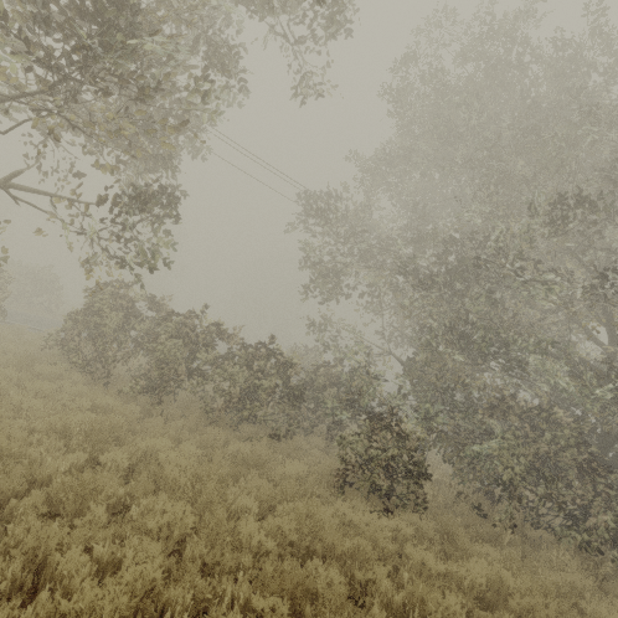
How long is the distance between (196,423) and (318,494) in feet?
13.8

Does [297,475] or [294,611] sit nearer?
[294,611]

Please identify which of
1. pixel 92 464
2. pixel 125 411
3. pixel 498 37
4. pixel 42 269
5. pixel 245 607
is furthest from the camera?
pixel 42 269

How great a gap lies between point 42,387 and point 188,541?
6.03 metres

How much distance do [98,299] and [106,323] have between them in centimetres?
141

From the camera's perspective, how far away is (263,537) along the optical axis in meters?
5.77

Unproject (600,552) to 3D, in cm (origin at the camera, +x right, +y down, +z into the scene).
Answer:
(602, 502, 927)

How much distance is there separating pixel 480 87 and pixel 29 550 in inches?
626

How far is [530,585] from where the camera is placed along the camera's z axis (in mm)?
6860

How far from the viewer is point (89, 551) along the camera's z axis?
15.7 ft

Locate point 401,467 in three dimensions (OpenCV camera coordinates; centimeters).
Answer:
(218, 377, 1020)

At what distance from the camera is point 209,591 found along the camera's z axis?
474 cm

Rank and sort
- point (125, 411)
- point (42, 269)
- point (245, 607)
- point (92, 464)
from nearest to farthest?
point (245, 607)
point (92, 464)
point (125, 411)
point (42, 269)

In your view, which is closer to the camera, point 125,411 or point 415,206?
point 125,411

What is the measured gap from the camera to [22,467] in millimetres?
5687

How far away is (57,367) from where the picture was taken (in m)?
11.2

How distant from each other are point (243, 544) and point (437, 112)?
15.1 meters

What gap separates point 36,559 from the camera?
4152mm

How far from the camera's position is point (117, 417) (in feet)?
28.7

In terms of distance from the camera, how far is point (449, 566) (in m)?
6.89

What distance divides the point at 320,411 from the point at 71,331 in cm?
923

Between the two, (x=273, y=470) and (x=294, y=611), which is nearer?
(x=294, y=611)
